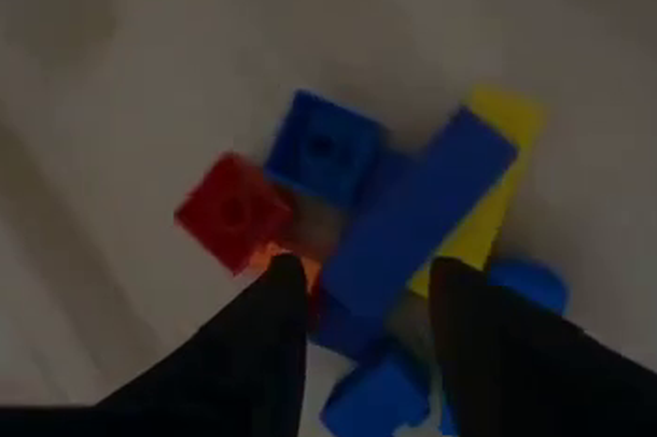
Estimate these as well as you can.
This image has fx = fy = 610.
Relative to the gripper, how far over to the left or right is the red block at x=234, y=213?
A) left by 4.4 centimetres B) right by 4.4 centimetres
A) left by 4.4 centimetres
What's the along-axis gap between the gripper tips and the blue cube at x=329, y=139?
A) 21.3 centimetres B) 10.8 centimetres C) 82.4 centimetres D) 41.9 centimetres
B) 10.8 centimetres
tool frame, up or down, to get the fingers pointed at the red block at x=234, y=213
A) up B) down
B) down
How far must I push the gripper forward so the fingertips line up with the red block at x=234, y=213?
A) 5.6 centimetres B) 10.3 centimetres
B) 10.3 centimetres
